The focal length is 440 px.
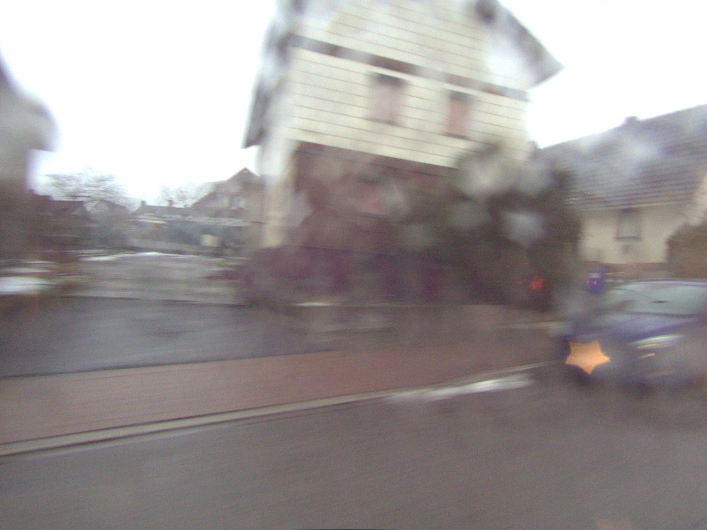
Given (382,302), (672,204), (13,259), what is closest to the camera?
(13,259)

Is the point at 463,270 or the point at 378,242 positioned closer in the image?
the point at 463,270

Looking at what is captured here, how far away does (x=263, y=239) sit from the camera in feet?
45.9

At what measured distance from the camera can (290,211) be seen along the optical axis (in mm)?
10301

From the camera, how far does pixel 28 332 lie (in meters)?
6.42

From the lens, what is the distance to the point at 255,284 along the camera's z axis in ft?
30.8

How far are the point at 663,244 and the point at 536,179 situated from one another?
10.3 m

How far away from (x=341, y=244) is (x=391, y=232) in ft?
5.84

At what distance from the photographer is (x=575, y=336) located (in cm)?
588

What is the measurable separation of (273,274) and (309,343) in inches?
108

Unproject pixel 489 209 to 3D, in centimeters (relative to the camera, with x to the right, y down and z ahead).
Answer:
(298, -118, 960)

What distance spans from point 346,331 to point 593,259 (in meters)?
16.1

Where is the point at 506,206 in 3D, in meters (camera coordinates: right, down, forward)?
(3.39, -1.26, 9.75)

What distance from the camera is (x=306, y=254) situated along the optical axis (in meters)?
10.4

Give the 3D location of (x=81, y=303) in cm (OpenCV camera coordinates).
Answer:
(-516, 69, 816)

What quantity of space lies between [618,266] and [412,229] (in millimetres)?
13655

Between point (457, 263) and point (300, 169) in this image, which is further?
point (300, 169)

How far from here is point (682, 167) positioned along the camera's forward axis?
17.6 m

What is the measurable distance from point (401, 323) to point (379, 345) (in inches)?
57.4

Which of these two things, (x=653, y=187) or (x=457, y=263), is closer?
(x=457, y=263)

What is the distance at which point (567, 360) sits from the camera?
589 cm

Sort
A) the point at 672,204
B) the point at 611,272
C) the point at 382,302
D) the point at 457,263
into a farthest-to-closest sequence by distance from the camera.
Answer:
the point at 611,272 → the point at 672,204 → the point at 457,263 → the point at 382,302

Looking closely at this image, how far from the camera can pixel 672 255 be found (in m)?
14.7
